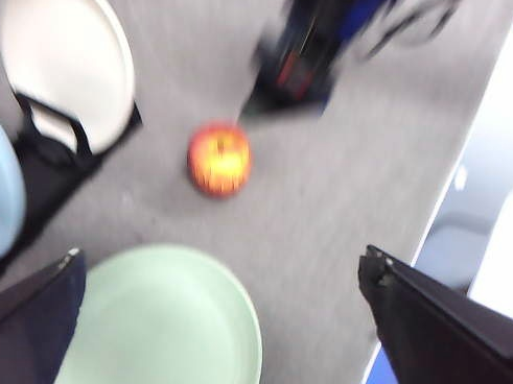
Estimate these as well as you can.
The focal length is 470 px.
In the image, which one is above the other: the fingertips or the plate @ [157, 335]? the fingertips
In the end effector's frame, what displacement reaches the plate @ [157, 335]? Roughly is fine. left by 6 centimetres, down by 23 centimetres, forward by 25 centimetres
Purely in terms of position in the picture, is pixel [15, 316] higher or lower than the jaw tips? lower
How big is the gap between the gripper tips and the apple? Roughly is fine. around 36 centimetres
